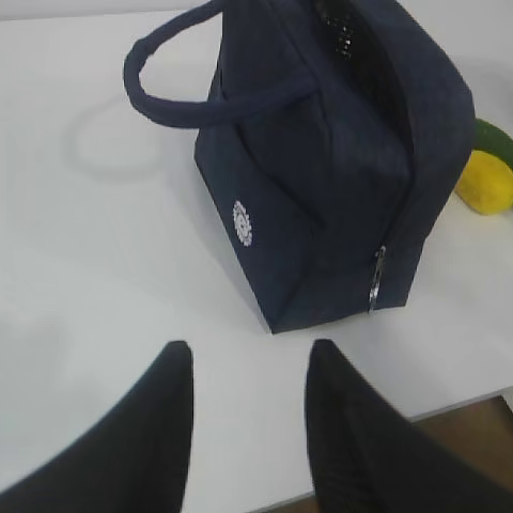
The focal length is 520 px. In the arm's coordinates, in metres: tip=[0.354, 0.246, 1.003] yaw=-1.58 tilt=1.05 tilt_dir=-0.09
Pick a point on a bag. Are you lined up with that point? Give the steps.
Bag: at (326, 182)
Spot straight below the gripper: below the picture
Error right in the picture ≈ 0.058 m
Error up in the picture ≈ 0.161 m
Picture right, in the arm's axes = (cos(yaw), sin(yaw)) = (cos(-1.58), sin(-1.58)) = (-0.009, -1.000)
Picture up, in the arm's axes = (-sin(yaw), cos(yaw)) = (1.000, -0.009)
Move = error right × picture right + error up × picture up = 0.058 × (-0.009, -1.000) + 0.161 × (1.000, -0.009) = (0.160, -0.059) m
New position = tip + move = (0.354, 0.246) + (0.160, -0.059) = (0.514, 0.187) m
Length of the move = √(0.160² + (-0.059)²) = 0.171 m
Lined up (within 0.02 m)? 0.171 ≥ 0.02, so no
